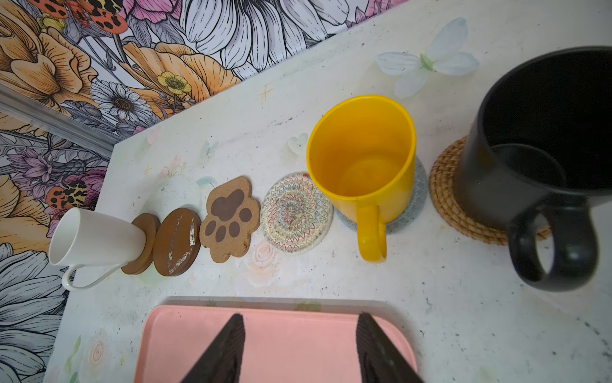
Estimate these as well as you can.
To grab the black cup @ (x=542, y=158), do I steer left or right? I'm going with right.
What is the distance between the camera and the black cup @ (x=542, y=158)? 18.0 cm or so.
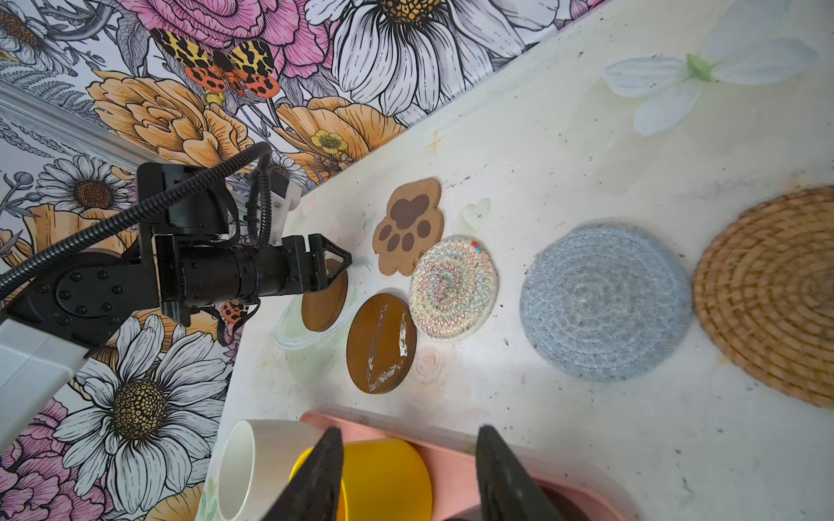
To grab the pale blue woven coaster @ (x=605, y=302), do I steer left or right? I'm going with right.
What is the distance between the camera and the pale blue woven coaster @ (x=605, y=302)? 20.6 cm or so.
